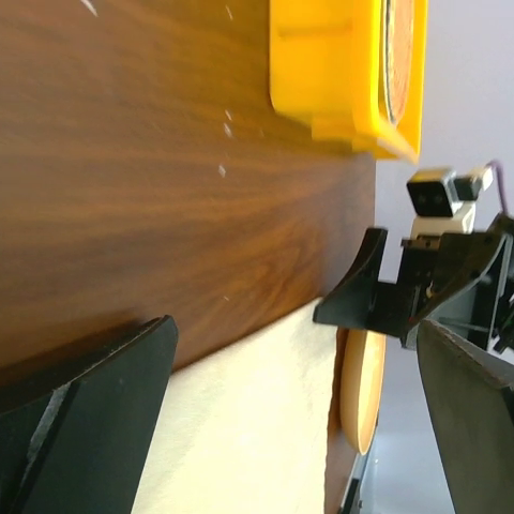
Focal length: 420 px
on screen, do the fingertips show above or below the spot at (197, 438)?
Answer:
Above
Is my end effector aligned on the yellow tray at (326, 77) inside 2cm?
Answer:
No
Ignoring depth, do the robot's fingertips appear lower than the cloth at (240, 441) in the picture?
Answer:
No
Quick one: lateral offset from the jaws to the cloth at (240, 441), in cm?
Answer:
Left 3.3cm
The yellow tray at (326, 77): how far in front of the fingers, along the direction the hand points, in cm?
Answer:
Approx. 13.1cm
